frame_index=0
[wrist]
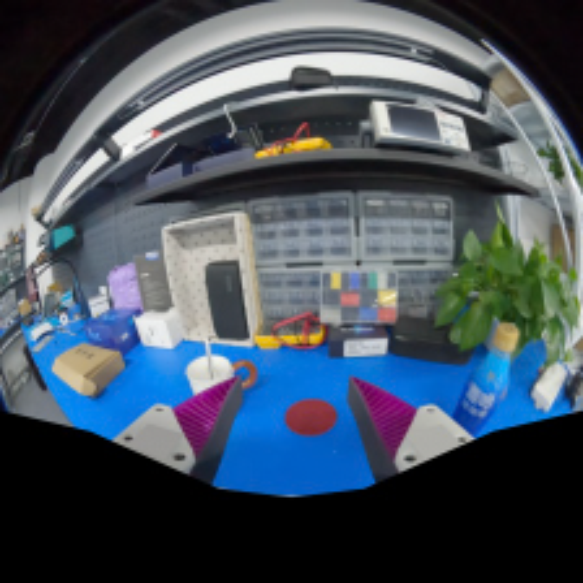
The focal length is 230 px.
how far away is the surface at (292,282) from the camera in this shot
62.0 centimeters
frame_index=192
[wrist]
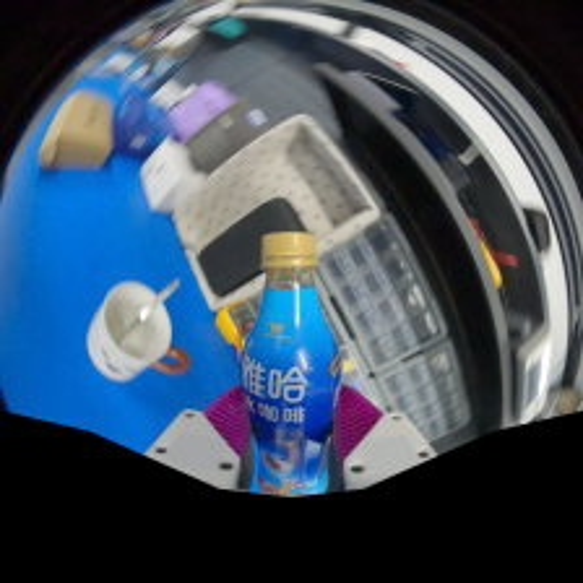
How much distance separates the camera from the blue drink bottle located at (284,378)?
9.1 centimeters
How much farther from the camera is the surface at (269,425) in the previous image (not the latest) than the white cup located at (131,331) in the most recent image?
12.7 centimeters
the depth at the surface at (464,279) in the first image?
41.1 centimeters
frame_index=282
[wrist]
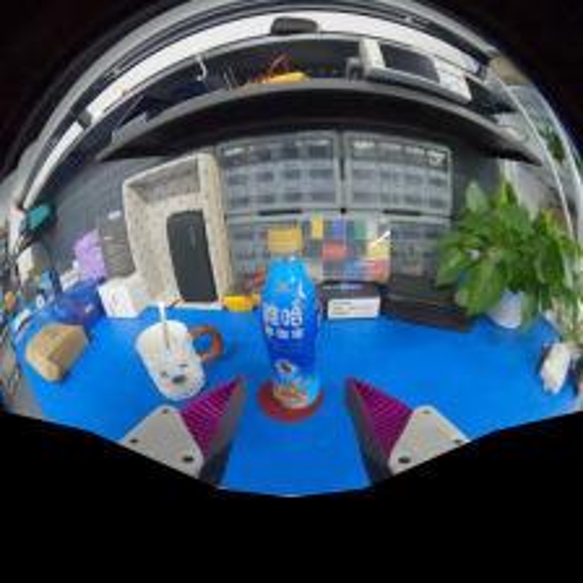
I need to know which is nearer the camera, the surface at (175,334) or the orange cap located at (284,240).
The orange cap located at (284,240)
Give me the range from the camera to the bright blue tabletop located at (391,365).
32.2 centimeters
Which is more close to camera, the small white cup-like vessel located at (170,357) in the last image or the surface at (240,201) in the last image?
The small white cup-like vessel located at (170,357) in the last image
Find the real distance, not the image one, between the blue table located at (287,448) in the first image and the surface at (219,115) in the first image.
76.3 centimeters
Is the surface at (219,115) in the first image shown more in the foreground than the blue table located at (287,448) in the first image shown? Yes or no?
No
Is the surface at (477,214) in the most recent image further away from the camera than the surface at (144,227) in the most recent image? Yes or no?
No
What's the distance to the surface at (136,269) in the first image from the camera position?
61.0 centimeters
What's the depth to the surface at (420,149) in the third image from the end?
34.2 centimeters
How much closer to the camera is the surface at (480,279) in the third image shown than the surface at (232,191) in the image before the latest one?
18.4 centimeters
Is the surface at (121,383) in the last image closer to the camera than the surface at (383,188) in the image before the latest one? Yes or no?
Yes
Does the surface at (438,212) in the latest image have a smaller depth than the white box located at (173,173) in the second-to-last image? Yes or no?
No
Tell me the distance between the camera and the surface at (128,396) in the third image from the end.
37.1 centimeters
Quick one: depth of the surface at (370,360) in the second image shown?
43.3 centimeters
